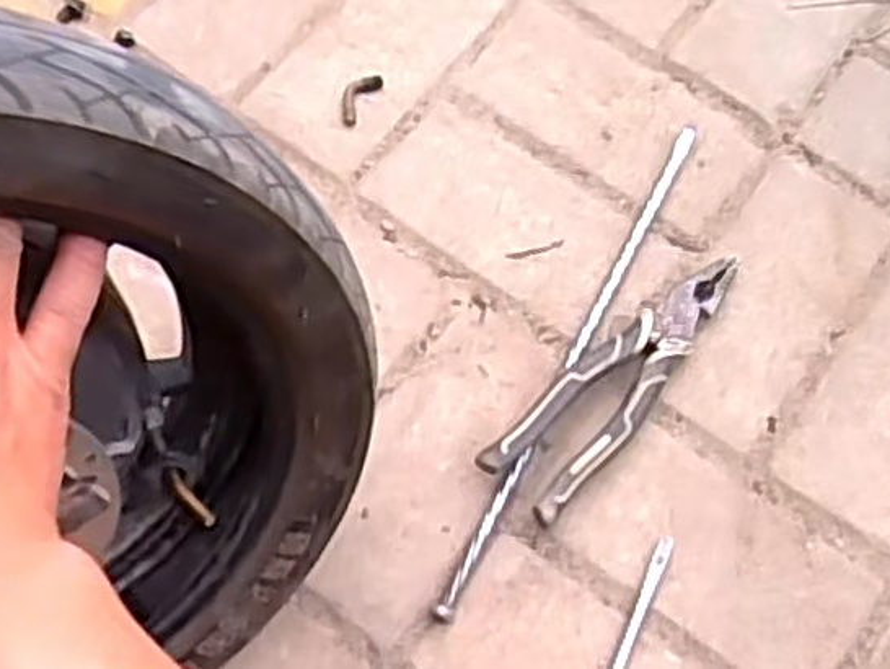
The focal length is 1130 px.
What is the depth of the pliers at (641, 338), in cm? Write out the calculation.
Opposite edges: (477, 465), (738, 260)
Physical size across the line of sight ≈ 19.1 cm
Size in the image = √((738 - 477)² + (465 - 260)²) = 332 px
Distance = focal length × physical size / size in the image = 1130 × 19.1 / 332 = 65.0 cm
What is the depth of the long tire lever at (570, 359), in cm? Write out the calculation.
Opposite edges: (686, 126), (431, 617)
Physical size across the line of sight ≈ 32.5 cm
Size in the image = √((686 - 431)² + (617 - 126)²) = 553 px
Distance = focal length × physical size / size in the image = 1130 × 32.5 / 553 = 66.4 cm
